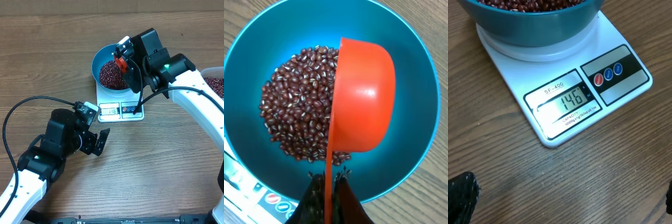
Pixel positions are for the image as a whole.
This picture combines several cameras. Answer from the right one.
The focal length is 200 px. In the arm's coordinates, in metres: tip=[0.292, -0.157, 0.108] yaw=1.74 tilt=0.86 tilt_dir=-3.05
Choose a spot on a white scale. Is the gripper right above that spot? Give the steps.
White scale: at (563, 106)
Spot straight below the gripper: (564, 190)
Gap right in the picture ≈ -0.004 m
Gap up in the picture ≈ 0.084 m
Picture right, in the arm's axes = (cos(yaw), sin(yaw)) = (cos(1.74), sin(1.74)) = (-0.168, 0.986)
Picture up, in the arm's axes = (-sin(yaw), cos(yaw)) = (-0.986, -0.168)
Move = gap right × picture right + gap up × picture up = -0.004 × (-0.168, 0.986) + 0.084 × (-0.986, -0.168) = (-0.082, -0.018) m
Goal = tip + move = (0.292, -0.157) + (-0.082, -0.018) = (0.210, -0.175) m
Length of the move = √((-0.082)² + (-0.018)²) = 0.084 m
Lined up (within 0.02 m)? 0.084 ≥ 0.02, so no
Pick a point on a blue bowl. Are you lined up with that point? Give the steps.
Blue bowl: at (533, 25)
Spot straight below the gripper: (564, 190)
Gap right in the picture ≈ -0.032 m
Gap up in the picture ≈ 0.120 m
Picture right, in the arm's axes = (cos(yaw), sin(yaw)) = (cos(1.74), sin(1.74)) = (-0.168, 0.986)
Picture up, in the arm's axes = (-sin(yaw), cos(yaw)) = (-0.986, -0.168)
Move = gap right × picture right + gap up × picture up = -0.032 × (-0.168, 0.986) + 0.120 × (-0.986, -0.168) = (-0.113, -0.052) m
Goal = tip + move = (0.292, -0.157) + (-0.113, -0.052) = (0.179, -0.209) m
Length of the move = √((-0.113)² + (-0.052)²) = 0.124 m
Lined up (within 0.02 m)? 0.124 ≥ 0.02, so no
